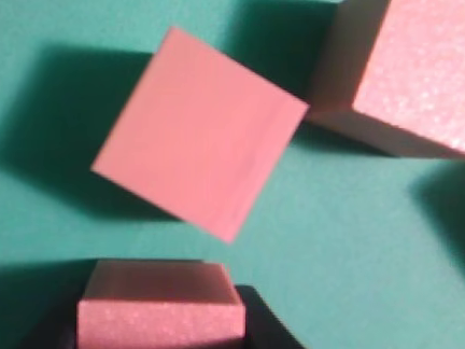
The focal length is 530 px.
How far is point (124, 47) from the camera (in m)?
0.127
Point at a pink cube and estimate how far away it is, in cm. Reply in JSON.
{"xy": [199, 136], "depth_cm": 9.9}
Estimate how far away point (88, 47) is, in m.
0.127
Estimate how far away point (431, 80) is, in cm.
10.4
